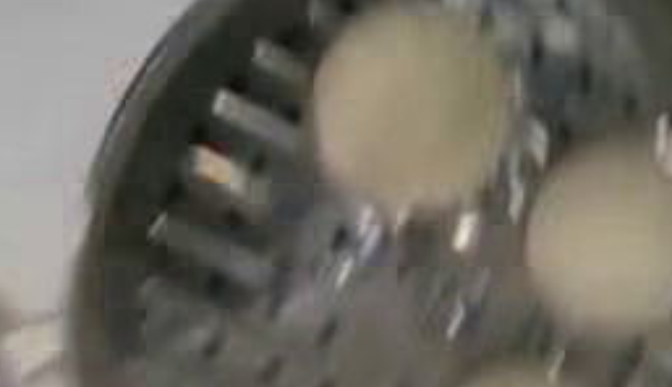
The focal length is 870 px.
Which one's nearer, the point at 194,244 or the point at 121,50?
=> The point at 194,244
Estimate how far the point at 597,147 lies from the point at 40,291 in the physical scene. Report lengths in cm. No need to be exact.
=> 28 cm
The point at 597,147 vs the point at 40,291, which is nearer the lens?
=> The point at 597,147
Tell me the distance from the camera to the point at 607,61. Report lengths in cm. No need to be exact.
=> 36 cm
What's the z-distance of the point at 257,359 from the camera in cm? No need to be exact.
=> 32 cm
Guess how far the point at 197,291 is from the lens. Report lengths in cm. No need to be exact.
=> 31 cm
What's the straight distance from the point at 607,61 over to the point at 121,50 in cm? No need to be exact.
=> 24 cm
